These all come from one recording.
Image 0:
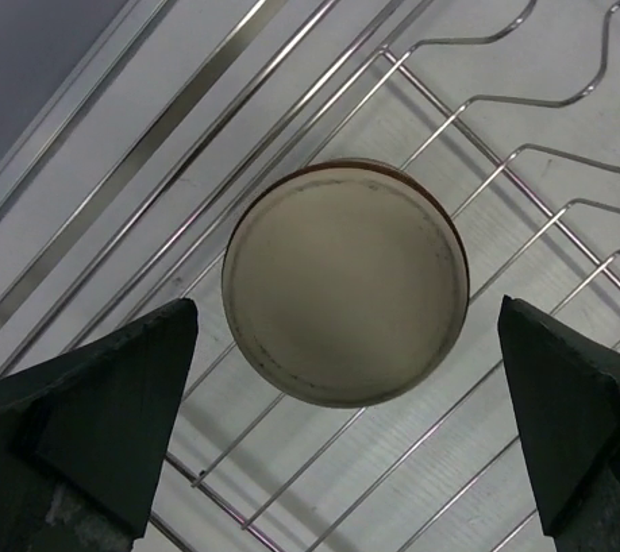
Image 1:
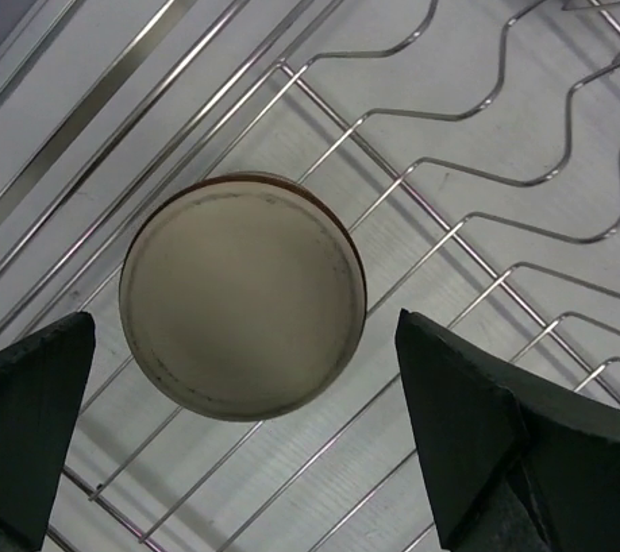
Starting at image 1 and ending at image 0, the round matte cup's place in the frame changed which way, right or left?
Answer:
Right.
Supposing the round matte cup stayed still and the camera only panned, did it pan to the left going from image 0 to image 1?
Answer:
No.
